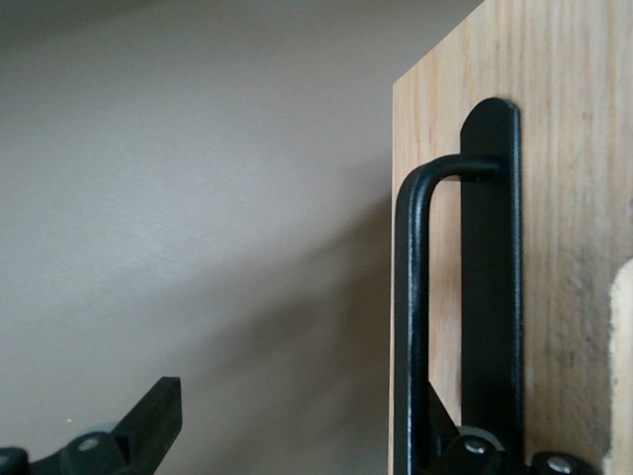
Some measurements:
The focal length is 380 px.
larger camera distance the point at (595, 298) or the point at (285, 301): point at (285, 301)
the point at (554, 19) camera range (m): 0.11
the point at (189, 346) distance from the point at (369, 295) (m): 0.18
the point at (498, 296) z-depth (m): 0.12
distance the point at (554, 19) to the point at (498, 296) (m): 0.08
